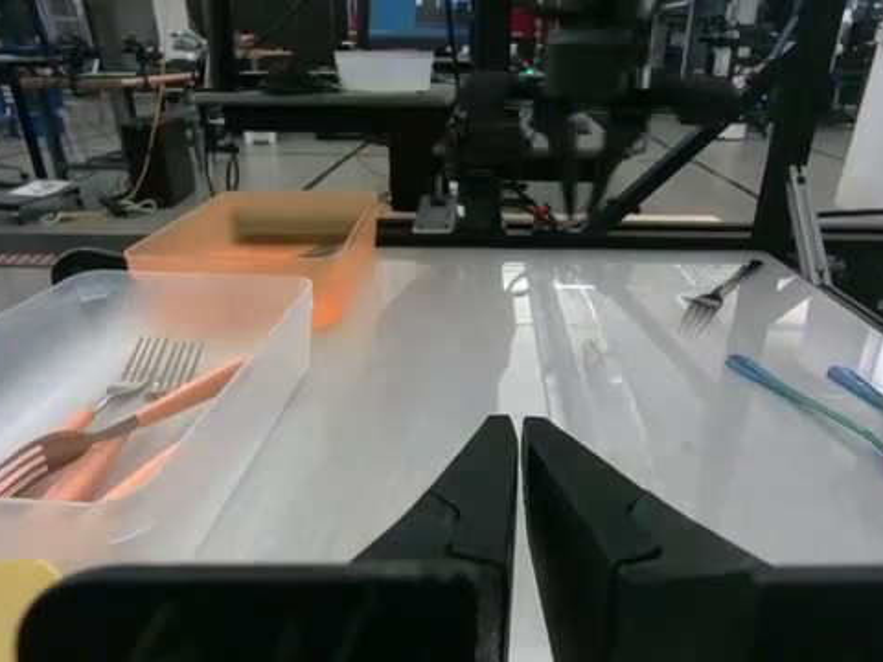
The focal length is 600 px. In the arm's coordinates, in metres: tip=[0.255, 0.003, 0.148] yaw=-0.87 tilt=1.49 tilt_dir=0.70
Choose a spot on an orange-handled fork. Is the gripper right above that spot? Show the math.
Orange-handled fork: at (57, 449)
Where the gripper would land: below the image
Offset right in the image ≈ -0.235 m
Offset up in the image ≈ 0.180 m
Image right, in the arm's axes = (cos(yaw), sin(yaw)) = (cos(-0.87), sin(-0.87)) = (0.645, -0.764)
Image up, in the arm's axes = (-sin(yaw), cos(yaw)) = (0.764, 0.645)
Move = offset right · image right + offset up · image up = -0.235 · (0.645, -0.764) + 0.180 · (0.764, 0.645) = (-0.014, 0.296) m
Target = tip + move = (0.255, 0.003) + (-0.014, 0.296) = (0.241, 0.299) m
Length of the move = √((-0.014)² + 0.296²) = 0.296 m
Lined up (within 0.02 m)? 0.296 ≥ 0.02, so no
